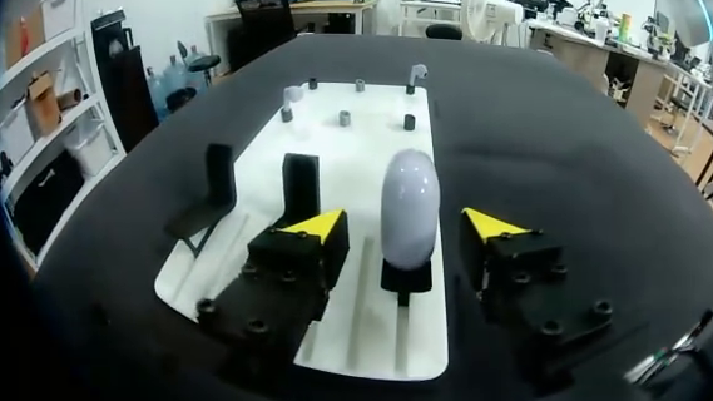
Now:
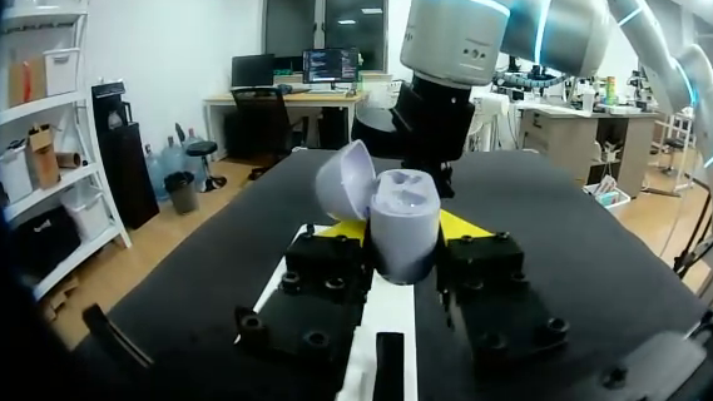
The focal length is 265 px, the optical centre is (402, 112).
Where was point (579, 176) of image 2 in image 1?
hidden
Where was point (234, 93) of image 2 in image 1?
[239, 4]
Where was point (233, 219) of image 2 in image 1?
[228, 89]
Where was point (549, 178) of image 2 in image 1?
[565, 75]
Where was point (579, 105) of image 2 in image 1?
[592, 35]
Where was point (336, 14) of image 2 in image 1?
out of view
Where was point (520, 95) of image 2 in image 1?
[533, 14]
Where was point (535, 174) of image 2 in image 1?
[551, 69]
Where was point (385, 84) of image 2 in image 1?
out of view
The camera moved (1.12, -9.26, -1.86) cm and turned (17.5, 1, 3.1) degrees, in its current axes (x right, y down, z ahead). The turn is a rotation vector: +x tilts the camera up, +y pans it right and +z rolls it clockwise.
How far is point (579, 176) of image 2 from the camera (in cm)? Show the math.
Same point in image 1: hidden, so can't triangulate
Depth ≈ 138.9 cm
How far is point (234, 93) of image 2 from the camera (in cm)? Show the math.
Same point in image 1: (239, 4)
Lens distortion: too large to triangulate
Depth ≈ 172.0 cm
